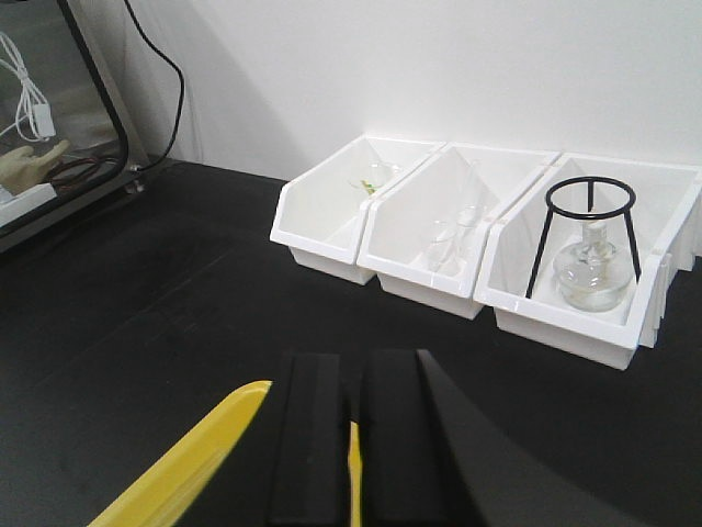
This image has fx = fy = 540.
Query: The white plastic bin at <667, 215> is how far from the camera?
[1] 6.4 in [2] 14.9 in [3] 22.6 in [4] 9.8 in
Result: 3
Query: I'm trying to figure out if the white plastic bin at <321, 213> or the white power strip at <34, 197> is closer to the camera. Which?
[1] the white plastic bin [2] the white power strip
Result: 1
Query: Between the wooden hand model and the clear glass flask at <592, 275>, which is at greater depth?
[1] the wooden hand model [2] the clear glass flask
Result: 1
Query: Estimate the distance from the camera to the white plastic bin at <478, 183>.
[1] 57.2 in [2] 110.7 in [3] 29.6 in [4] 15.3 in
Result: 3
